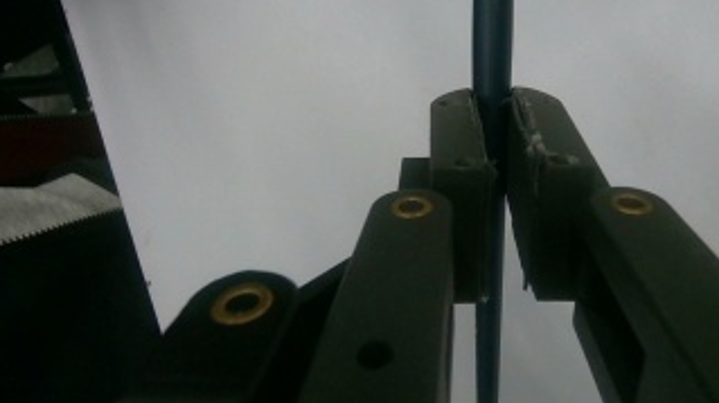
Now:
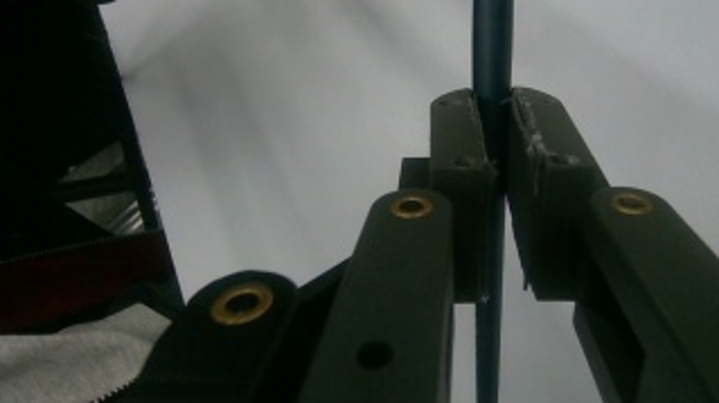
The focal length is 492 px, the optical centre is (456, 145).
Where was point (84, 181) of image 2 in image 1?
[22, 79]
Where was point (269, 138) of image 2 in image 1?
[190, 19]
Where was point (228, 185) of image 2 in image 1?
[150, 60]
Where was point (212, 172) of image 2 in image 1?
[136, 48]
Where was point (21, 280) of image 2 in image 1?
out of view
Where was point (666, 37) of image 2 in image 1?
out of view
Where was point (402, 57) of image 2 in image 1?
out of view
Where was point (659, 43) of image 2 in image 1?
out of view
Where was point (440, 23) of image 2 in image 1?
out of view
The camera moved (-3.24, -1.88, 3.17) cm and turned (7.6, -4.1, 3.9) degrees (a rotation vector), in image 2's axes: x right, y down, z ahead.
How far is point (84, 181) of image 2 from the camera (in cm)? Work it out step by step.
In image 1: (22, 79)
Lens distortion: small
Corrected for the turn = (22, 79) rotated by (-7.6, 4.1, -3.9) degrees = (82, 173)
Disparity in y = 173 - 181 = -8 px, too small to triangulate
Depth by eye: about 129.5 cm
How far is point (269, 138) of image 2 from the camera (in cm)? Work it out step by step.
In image 1: (190, 19)
Lens distortion: small
Corrected for the turn = (190, 19) rotated by (-7.6, 4.1, -3.9) degrees = (234, 106)
Disparity in x = 234 - 269 = -35 px
Pixels from centre = 234 - 456 = -222 px
Depth = (focal length * move right - pixels from centre * move ahead) / disparity = (492 * (-3.24) - (-222) * 3.17) / (-35) = (-1594.08 - (-703.74)) / (-35) = -890.34 / (-35) = 25.4 cm
